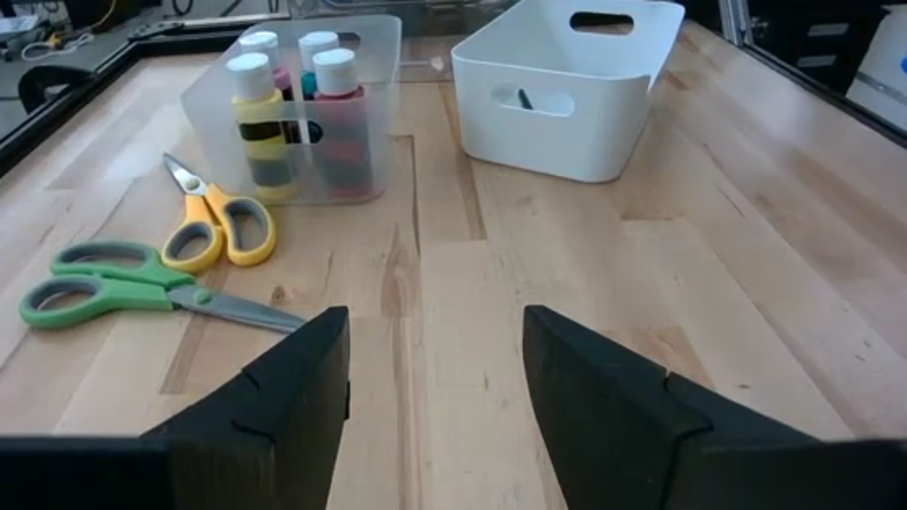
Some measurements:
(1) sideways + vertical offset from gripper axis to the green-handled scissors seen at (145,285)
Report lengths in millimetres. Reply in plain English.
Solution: To center the green-handled scissors seen at (145,285) on the tool axis, the gripper moves 156 millimetres left and 80 millimetres down.
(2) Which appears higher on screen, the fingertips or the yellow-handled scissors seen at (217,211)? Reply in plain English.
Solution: In the shot, the yellow-handled scissors seen at (217,211) appears higher than the fingertips.
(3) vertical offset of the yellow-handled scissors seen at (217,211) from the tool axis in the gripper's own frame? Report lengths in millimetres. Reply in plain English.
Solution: The up/down move of the end effector in its own frame that lines it up with the yellow-handled scissors seen at (217,211) is 56 millimetres down.
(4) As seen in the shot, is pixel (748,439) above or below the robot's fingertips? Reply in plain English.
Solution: In the shot, pixel (748,439) is below the robot's fingertips.
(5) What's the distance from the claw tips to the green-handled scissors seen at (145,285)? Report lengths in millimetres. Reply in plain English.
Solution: The straight-line distance between the gripper tips and the green-handled scissors seen at (145,285) is 254 millimetres.
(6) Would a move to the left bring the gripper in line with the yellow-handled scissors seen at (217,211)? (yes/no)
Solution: yes
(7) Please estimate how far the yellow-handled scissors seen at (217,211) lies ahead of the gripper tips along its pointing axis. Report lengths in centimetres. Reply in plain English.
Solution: Along where the gripper points, the separation between its tips and the yellow-handled scissors seen at (217,211) is 25.6 centimetres.
